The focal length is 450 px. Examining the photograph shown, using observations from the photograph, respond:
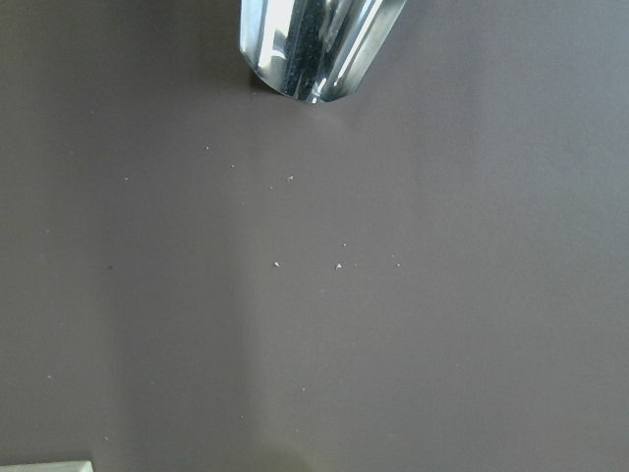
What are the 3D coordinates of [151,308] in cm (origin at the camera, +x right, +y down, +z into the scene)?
(-10.6, 4.8, 29.4)

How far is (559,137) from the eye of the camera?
271mm

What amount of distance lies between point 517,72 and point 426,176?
79 millimetres

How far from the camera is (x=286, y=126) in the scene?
0.273 m

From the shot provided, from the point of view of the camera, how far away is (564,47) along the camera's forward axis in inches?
10.34

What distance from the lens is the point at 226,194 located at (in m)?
0.281

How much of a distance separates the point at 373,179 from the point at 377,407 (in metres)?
0.152

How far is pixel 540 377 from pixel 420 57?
0.714ft

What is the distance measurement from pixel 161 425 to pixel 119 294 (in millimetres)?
95

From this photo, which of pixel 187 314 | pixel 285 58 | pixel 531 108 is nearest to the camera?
pixel 285 58

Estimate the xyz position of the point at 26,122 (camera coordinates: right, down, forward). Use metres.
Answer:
(-0.176, -0.068, 0.275)

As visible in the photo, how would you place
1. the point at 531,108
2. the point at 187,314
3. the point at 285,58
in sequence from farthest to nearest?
the point at 187,314
the point at 531,108
the point at 285,58

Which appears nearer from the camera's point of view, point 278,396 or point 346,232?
point 346,232

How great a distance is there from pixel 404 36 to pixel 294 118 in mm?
79

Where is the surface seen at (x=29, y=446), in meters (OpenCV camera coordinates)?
(-0.199, 0.148, 0.314)

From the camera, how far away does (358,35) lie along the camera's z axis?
237 millimetres

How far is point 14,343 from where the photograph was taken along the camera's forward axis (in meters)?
0.300

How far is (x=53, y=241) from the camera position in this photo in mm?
288

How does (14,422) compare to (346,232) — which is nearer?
(346,232)

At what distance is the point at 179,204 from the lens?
0.282 m

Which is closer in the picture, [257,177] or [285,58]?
[285,58]

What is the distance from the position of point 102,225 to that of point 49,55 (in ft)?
0.343

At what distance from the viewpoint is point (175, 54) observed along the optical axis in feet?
0.876
